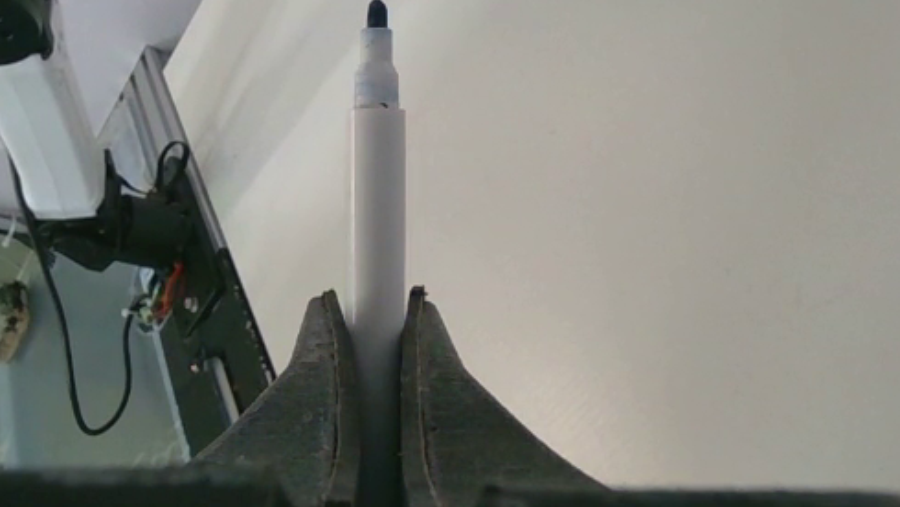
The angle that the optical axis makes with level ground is 44°.
